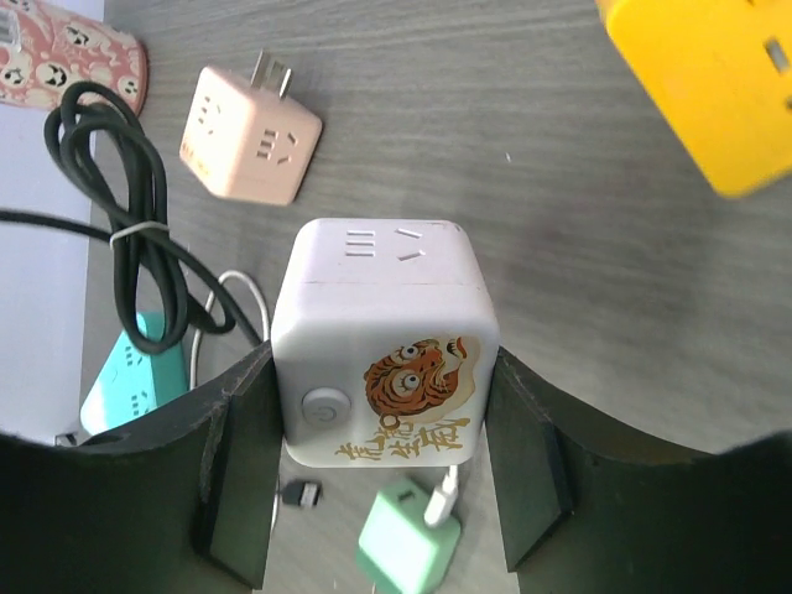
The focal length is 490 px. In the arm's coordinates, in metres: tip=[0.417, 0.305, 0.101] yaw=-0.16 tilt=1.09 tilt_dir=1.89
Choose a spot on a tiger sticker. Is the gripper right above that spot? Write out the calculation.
Tiger sticker: at (415, 391)
Where the gripper would land: (516, 342)
Gap right in the image: about 0.020 m (as if seen from straight overhead; perspective puts the point's pixel left of the landing spot)
Gap up in the image: about -0.007 m
Image right, in the arm's axes = (cos(yaw), sin(yaw)) = (cos(-0.16), sin(-0.16)) = (0.987, -0.159)
Image up, in the arm's axes = (-sin(yaw), cos(yaw)) = (0.159, 0.987)
Move = gap right * image right + gap up * image up = 0.020 * (0.987, -0.159) + (-0.007) * (0.159, 0.987) = (0.019, -0.010) m
Target = tip + move = (0.417, 0.305) + (0.019, -0.010) = (0.436, 0.295) m
Length of the move = sqrt(0.019^2 + (-0.010)^2) = 0.021 m
Lined up (within 0.02 m)? 0.021 >= 0.02, so no
